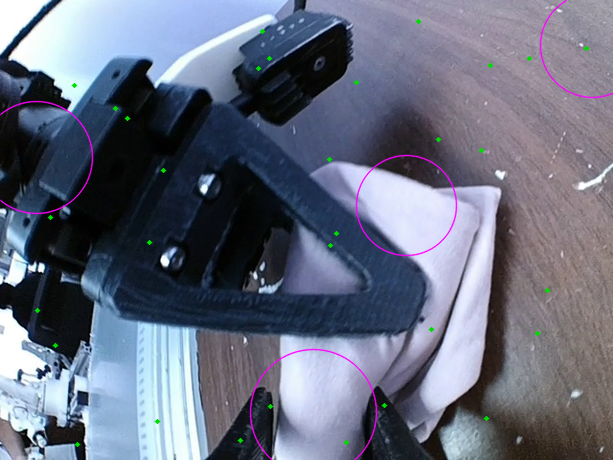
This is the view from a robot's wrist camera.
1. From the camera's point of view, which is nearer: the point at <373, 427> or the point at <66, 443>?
The point at <373, 427>.
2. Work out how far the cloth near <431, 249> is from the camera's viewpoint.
3.3 inches.
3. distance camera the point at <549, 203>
3.2 inches.
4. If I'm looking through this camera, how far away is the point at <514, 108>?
3.8 inches.
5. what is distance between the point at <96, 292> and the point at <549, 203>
4.9 inches.
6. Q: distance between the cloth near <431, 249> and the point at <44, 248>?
4.0 inches.
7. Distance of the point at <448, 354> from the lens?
3.2 inches.
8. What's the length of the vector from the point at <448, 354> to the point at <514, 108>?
3.5 inches.
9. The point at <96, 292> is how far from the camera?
2.5 inches.
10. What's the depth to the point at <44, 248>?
2.4 inches.
